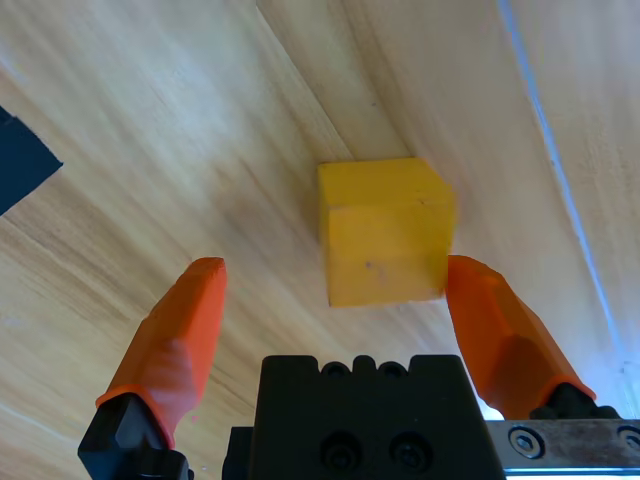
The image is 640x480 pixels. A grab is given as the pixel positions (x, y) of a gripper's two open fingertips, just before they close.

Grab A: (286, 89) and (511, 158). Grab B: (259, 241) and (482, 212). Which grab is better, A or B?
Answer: B

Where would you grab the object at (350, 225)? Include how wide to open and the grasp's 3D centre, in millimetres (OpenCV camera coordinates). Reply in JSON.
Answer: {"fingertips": [[266, 175], [467, 239]], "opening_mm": 85, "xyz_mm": [21, -15, 150]}

